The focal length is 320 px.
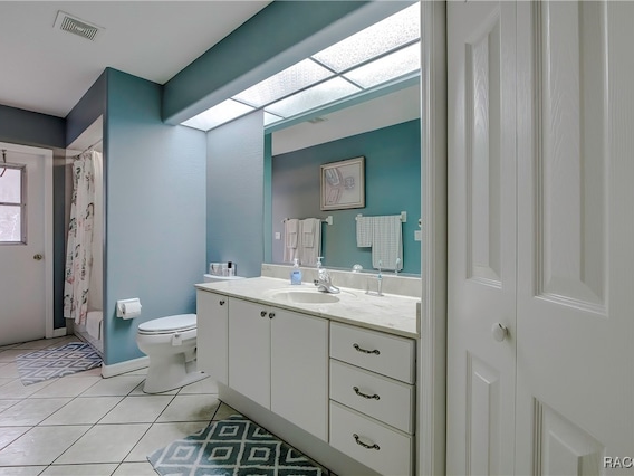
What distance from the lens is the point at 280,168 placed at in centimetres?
249

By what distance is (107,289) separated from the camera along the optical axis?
254cm

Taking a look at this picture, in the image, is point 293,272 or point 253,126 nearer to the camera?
point 293,272

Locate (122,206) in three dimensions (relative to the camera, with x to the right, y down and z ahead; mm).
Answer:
(-1569, -257, 2621)

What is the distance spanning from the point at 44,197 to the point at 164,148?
1.81m

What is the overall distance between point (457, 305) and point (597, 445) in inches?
17.5

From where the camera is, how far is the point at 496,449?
773mm

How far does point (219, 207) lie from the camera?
9.85 ft

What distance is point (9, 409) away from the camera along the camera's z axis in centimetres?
213

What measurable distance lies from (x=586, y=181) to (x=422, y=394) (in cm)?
80

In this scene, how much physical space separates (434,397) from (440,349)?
156mm

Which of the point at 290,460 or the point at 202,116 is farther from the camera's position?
the point at 202,116

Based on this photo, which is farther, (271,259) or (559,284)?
(271,259)

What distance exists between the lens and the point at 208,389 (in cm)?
235

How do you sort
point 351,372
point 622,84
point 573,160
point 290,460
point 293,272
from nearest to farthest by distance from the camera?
1. point 622,84
2. point 573,160
3. point 351,372
4. point 290,460
5. point 293,272

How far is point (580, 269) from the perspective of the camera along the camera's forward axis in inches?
21.9

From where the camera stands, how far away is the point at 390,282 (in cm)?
178

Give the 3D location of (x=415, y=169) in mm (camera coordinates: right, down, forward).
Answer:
(546, -377, 1714)

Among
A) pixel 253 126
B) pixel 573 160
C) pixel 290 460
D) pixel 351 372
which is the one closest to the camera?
pixel 573 160

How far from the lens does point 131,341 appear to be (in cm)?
270

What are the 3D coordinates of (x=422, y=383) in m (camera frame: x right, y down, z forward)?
(0.35, 0.48, 1.03)

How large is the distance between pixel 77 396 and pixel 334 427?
2038 millimetres

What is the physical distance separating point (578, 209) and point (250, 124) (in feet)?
8.25
